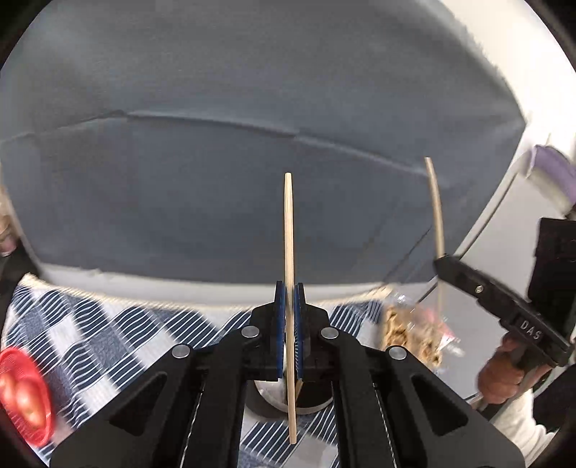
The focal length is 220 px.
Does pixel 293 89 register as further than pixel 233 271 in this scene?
No

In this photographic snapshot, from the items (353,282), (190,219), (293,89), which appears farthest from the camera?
(353,282)

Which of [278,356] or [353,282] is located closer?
[278,356]

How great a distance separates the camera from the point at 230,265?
0.387 meters

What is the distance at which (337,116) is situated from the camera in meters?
0.243

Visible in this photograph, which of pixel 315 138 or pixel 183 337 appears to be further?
pixel 183 337

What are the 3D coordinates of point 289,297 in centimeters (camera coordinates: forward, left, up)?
(12.0, -0.1, -3.5)

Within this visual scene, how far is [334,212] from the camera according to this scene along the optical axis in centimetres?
34.7

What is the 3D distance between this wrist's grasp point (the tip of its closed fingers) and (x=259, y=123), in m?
0.195

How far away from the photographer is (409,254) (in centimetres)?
48.7

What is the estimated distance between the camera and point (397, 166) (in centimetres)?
30.7

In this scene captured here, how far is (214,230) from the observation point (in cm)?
32.6

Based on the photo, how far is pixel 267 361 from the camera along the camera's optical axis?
65mm

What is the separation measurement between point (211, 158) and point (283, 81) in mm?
126

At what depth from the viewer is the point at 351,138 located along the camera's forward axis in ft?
0.870

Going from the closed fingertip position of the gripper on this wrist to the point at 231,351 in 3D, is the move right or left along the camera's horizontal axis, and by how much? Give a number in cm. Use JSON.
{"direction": "left", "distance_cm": 1.8}

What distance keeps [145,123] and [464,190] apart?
58.9cm

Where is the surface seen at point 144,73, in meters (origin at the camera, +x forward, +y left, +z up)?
(0.157, 0.158, 0.177)

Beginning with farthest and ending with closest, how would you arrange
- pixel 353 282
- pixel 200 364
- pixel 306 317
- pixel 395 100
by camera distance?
pixel 353 282, pixel 395 100, pixel 306 317, pixel 200 364

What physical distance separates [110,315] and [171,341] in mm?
132

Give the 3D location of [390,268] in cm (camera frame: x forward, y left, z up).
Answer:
(50.9, -25.6, -8.6)

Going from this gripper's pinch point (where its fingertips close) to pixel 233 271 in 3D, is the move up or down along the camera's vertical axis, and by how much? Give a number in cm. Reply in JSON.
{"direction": "down", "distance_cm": 3.4}

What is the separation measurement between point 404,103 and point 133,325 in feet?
1.825

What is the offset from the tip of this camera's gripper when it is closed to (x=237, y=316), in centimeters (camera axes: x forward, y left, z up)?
(25.7, 9.4, -11.9)

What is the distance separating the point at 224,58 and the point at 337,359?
26.6 centimetres

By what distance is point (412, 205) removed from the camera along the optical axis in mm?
368

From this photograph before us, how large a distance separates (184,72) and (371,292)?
0.584m
